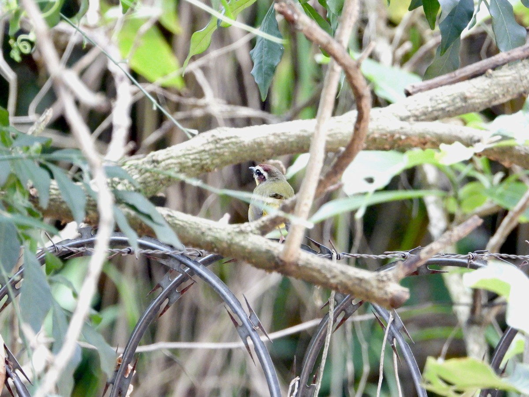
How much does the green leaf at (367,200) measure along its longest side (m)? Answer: About 0.120 m.
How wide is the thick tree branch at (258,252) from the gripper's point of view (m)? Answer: About 0.022 m.
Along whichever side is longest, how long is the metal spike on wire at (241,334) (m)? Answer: About 0.059 m.
